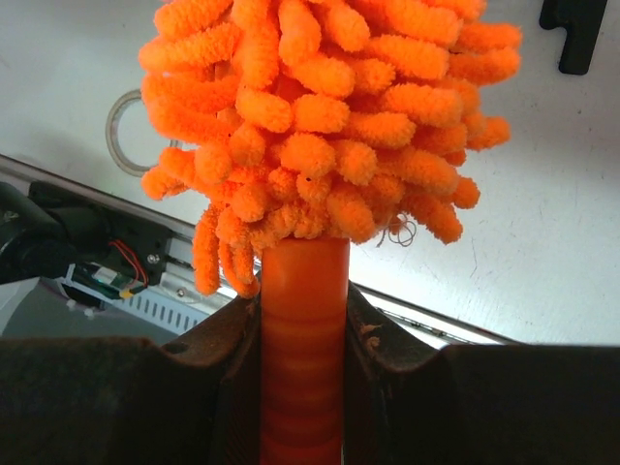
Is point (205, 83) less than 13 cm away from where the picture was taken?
Yes.
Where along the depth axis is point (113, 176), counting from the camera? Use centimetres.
Approx. 44.4 cm.
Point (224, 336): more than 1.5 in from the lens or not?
Yes.
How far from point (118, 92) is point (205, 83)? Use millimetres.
Approx. 402 mm.
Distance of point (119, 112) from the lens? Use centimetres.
Approx. 42.9 cm.
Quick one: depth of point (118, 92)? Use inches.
Approx. 16.8 in.
